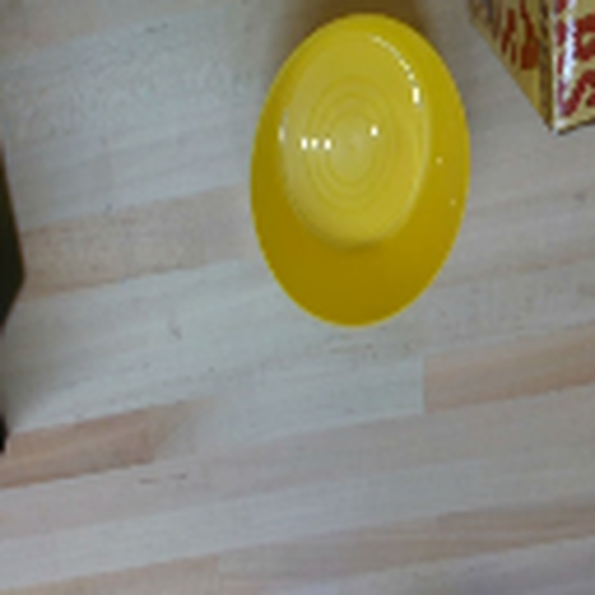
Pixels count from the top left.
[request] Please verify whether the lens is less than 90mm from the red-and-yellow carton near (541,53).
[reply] nope
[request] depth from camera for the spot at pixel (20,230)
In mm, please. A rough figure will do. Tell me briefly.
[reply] Approximately 360mm.
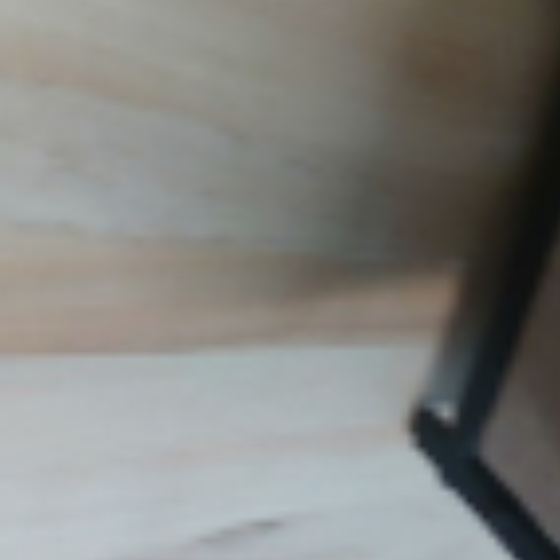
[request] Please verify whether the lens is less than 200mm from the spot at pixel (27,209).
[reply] nope
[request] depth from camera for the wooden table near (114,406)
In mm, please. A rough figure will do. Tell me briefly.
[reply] Approximately 371mm.
